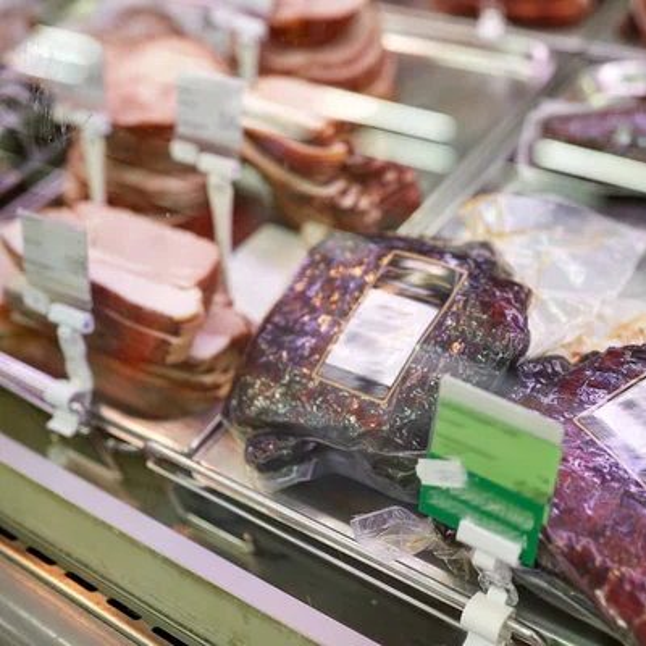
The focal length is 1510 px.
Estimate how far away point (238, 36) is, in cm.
122.9
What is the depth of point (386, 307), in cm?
94.4
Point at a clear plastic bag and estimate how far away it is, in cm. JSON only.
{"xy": [557, 259], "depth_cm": 109.4}
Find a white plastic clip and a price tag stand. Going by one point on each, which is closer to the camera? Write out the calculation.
White plastic clip: pixel (215, 191), depth ~ 110.7 cm
Price tag stand: pixel (62, 310), depth ~ 100.6 cm
Comparison: 100.6 < 110.7
Answer: price tag stand
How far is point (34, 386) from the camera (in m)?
1.03
